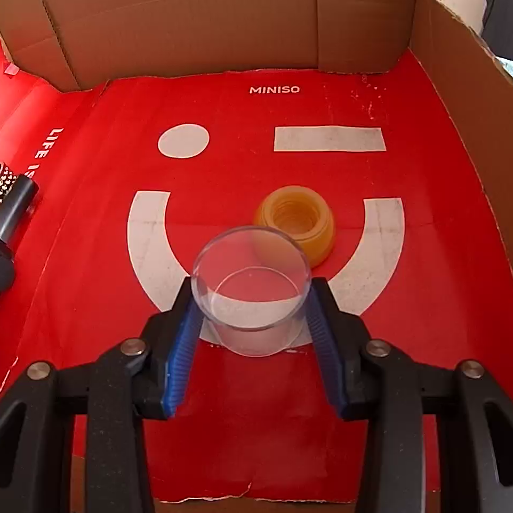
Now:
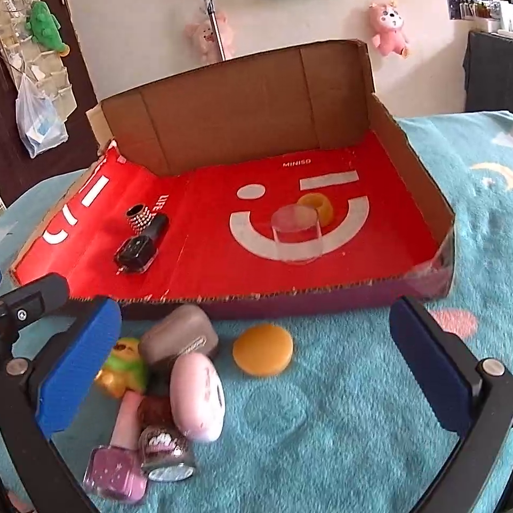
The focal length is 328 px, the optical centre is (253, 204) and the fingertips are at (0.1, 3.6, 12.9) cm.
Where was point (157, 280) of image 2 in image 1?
[5, 323]
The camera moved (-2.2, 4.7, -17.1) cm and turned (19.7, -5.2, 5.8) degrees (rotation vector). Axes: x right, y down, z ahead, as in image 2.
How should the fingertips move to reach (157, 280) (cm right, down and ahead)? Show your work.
Match in image 1: (5, 323)
Lens distortion: too large to triangulate
Depth ≈ 27.7 cm
Right of the camera ≈ -8.6 cm
Down from the camera ≈ 6.8 cm
Offset = (right, down, depth) − fingertips = (-8.6, 6.8, 27.7) − (0.1, 3.6, 12.9) = (-8.7, 3.2, 14.8) cm
Between the fingers? no
